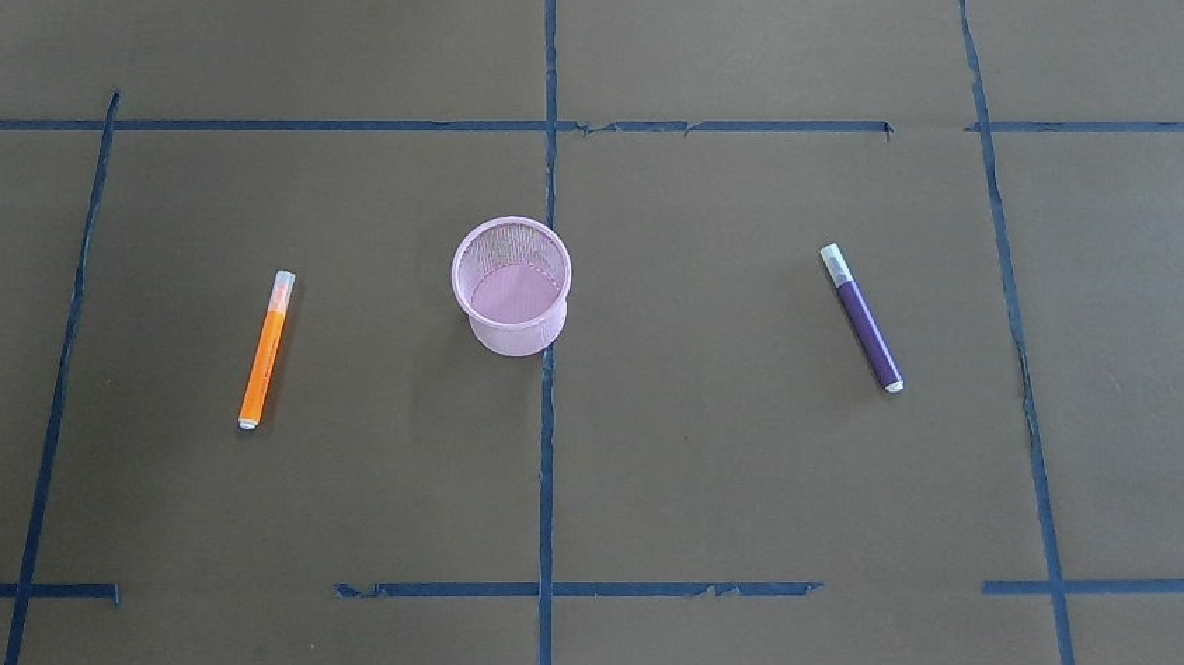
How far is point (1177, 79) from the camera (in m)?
0.929
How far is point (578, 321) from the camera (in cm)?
82.9
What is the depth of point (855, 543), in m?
0.771
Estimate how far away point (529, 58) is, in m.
0.927
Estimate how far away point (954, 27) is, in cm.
93.9
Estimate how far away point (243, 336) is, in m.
0.824
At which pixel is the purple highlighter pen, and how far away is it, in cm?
(860, 317), 82.7 cm
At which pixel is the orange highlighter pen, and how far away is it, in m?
(260, 376), 0.804 m
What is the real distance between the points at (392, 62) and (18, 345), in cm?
40.4
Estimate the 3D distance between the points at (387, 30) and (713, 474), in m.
0.506
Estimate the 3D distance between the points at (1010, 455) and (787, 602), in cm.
21.9
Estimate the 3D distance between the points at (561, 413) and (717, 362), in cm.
13.7
